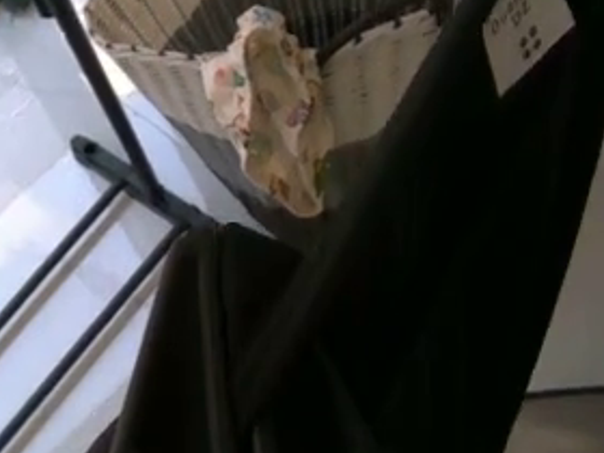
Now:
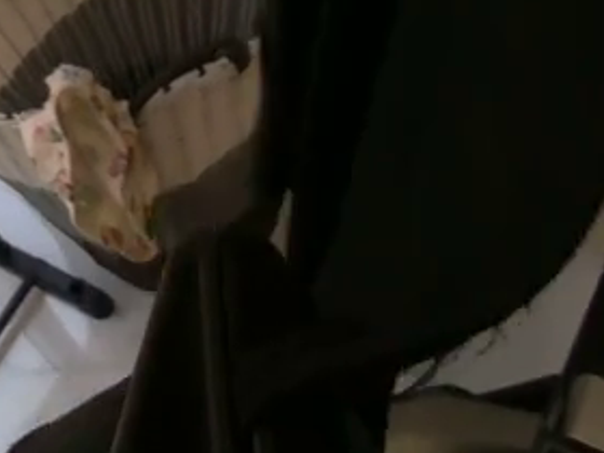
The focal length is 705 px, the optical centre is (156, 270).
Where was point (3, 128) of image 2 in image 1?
[183, 68]
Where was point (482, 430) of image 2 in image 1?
out of view
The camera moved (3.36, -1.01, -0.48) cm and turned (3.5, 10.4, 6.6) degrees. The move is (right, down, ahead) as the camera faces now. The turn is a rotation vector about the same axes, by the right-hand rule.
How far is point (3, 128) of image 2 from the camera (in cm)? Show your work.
Same point in image 1: (183, 68)
Lens distortion: small
Without the rotation = (183, 68) rotated by (-3.5, -10.4, -6.6) degrees = (34, 117)
Parallax in x = 34 - 3 = 31 px
Pixels from centre = 34 - 156 = -122 px
Depth = (focal length * move right - pixels from centre * move ahead) / parallax = (705 * 3.36 - (-122) * (-0.48)) / 31 = (2368.8 - 58.56) / 31 = 2310.24 / 31 = 74.5 cm
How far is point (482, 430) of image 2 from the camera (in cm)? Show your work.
Same point in image 1: out of view, so can't triangulate
Estimated depth: about 73.6 cm
